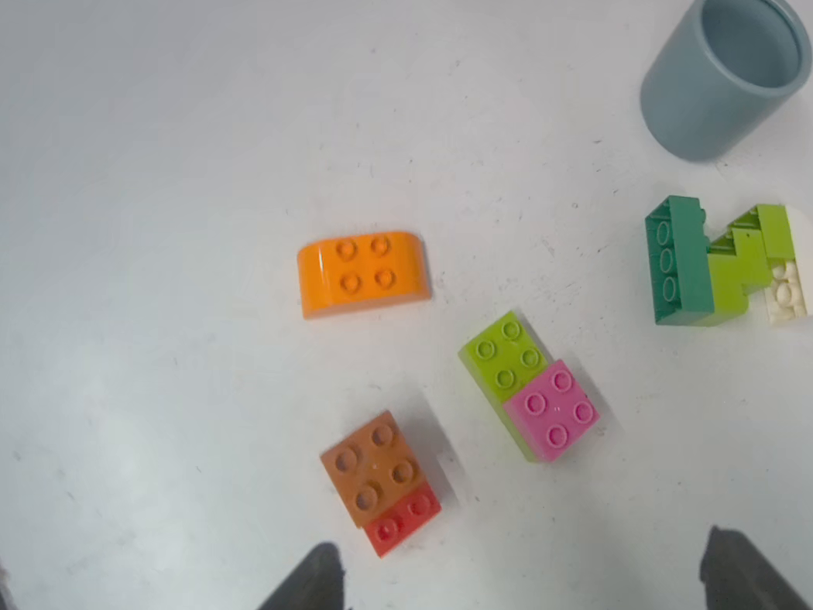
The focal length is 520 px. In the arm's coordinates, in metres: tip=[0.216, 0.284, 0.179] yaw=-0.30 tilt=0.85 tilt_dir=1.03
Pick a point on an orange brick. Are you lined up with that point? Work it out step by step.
Orange brick: at (362, 272)
Going straight down, the gripper lands at: (411, 504)
Offset right in the picture ~ -0.029 m
Offset up in the picture ~ 0.098 m
Picture right, in the arm's axes = (cos(yaw), sin(yaw)) = (cos(-0.30), sin(-0.30)) = (0.955, -0.296)
Picture up, in the arm's axes = (-sin(yaw), cos(yaw)) = (0.296, 0.955)
Move = offset right * picture right + offset up * picture up = -0.029 * (0.955, -0.296) + 0.098 * (0.296, 0.955) = (0.001, 0.102) m
Target = tip + move = (0.216, 0.284) + (0.001, 0.102) = (0.217, 0.386) m
Length of the move = sqrt(0.001**2 + 0.102**2) = 0.102 m
Lined up (within 0.02 m)? 0.102 >= 0.02, so no
